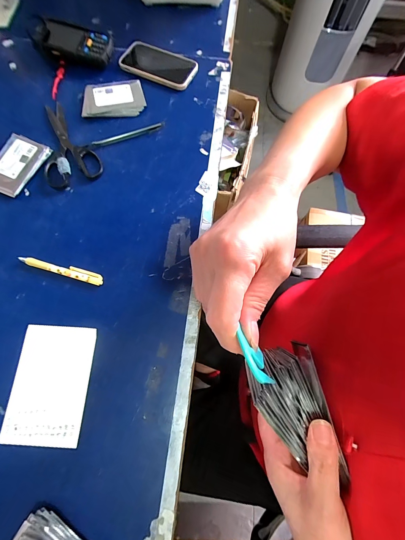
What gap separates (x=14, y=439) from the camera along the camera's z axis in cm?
32.5

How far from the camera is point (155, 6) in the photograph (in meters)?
0.631

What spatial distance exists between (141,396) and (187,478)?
255 millimetres

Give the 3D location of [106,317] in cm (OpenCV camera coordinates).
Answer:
(-13.8, 6.8, 37.3)

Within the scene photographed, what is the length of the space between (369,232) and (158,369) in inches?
12.51

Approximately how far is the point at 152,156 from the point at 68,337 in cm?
33.6

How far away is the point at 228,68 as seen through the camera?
54.7 centimetres

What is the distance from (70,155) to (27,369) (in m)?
0.355

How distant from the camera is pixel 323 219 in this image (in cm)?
106.4

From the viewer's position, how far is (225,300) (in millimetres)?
154

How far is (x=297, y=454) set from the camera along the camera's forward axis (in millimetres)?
202

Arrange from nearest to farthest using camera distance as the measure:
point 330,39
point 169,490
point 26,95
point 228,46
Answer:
1. point 169,490
2. point 26,95
3. point 228,46
4. point 330,39

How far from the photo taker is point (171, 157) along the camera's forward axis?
472 mm

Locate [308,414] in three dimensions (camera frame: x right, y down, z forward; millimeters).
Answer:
(86, 118, 210)

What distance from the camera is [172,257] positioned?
0.406 m

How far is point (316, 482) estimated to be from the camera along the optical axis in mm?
190

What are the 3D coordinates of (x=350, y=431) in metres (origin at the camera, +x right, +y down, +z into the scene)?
(0.110, 0.121, 0.193)

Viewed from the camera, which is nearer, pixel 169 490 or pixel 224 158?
pixel 169 490

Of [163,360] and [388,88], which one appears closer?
[388,88]

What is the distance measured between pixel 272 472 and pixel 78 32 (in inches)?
31.28

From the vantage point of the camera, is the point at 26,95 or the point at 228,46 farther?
the point at 228,46

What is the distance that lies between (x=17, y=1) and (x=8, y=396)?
89.1 centimetres

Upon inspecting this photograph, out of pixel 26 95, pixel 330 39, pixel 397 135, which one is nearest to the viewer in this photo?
pixel 397 135
